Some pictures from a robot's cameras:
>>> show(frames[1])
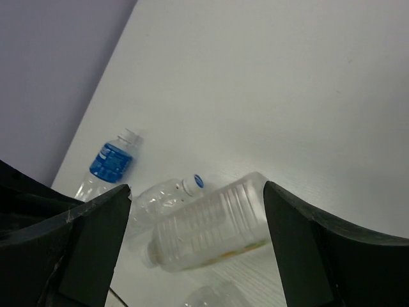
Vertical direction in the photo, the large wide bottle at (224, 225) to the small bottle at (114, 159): up.
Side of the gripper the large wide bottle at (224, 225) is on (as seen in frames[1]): right
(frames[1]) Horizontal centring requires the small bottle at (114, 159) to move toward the right.
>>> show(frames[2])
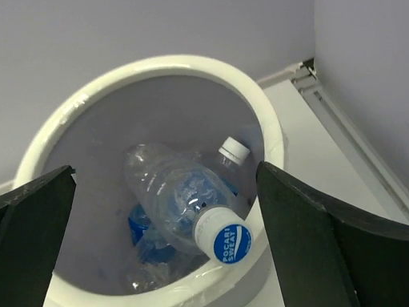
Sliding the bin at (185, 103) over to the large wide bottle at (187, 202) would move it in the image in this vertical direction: down.
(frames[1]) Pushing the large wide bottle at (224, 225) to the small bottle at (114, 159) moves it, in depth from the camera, farther
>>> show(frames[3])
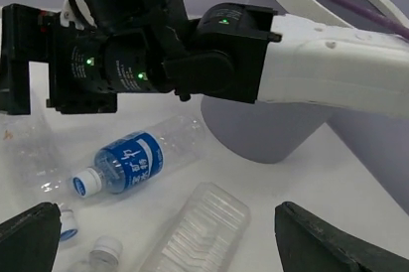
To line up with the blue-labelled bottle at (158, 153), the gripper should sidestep left.
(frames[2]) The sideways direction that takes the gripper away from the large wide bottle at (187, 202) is left.
